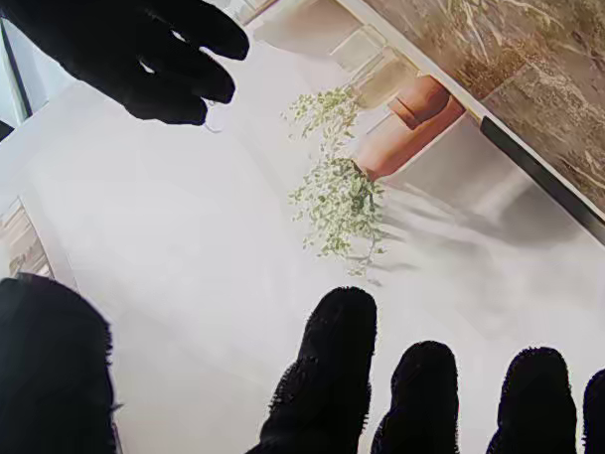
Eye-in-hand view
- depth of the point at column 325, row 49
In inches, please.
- It's about 34.8 inches away.
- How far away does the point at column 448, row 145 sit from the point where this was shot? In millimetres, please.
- Around 692 millimetres.
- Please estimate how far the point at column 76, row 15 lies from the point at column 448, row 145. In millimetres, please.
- About 513 millimetres, straight-line.
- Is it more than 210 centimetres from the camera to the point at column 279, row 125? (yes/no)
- No.
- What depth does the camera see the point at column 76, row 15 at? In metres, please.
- Somewhere near 0.270 metres.
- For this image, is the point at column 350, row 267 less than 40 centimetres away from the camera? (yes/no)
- No.
